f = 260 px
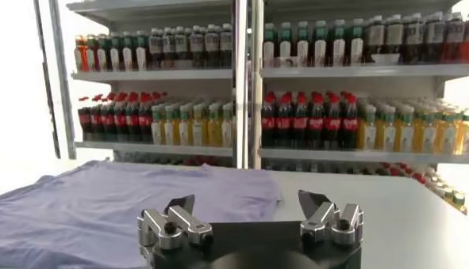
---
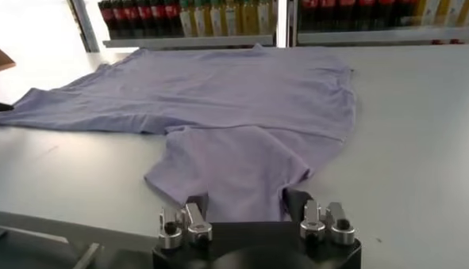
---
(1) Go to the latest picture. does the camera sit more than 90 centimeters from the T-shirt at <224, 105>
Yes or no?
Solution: No.
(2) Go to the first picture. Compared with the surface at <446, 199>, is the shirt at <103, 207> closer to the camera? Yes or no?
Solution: Yes.
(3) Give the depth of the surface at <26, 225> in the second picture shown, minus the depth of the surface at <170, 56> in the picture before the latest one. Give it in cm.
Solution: -100
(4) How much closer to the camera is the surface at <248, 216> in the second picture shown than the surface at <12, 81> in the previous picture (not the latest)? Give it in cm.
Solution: 193
